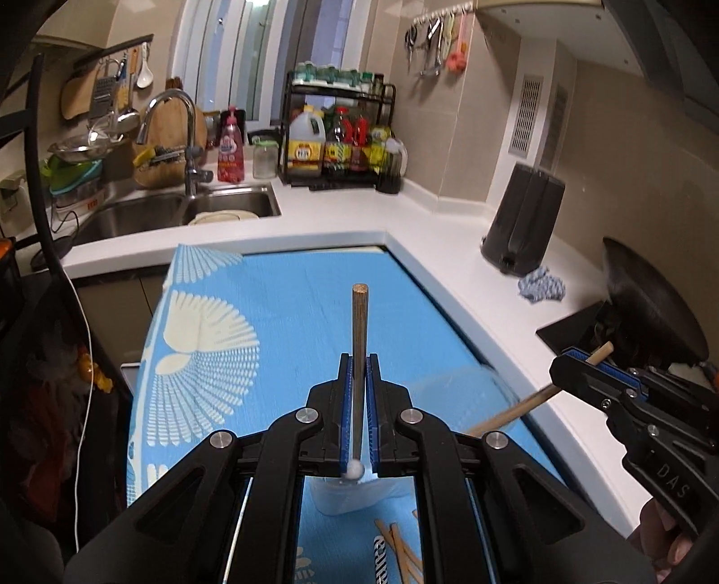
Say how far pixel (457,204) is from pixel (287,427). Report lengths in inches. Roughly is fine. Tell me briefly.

The segment joining pixel (457,204) and pixel (287,427) has a length of 34 inches.

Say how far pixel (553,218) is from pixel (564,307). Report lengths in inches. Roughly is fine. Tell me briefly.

The segment joining pixel (553,218) and pixel (564,307) has a length of 8 inches.

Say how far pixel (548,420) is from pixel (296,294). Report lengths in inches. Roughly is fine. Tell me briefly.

The segment joining pixel (548,420) and pixel (296,294) has a length of 17 inches.

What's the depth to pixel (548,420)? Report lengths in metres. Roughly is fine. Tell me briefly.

From the viewpoint of this photo, pixel (548,420) is 0.28 metres away.

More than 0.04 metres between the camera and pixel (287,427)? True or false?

true

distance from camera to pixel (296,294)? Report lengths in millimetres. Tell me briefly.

Pixel (296,294) appears at a camera distance of 468 millimetres.

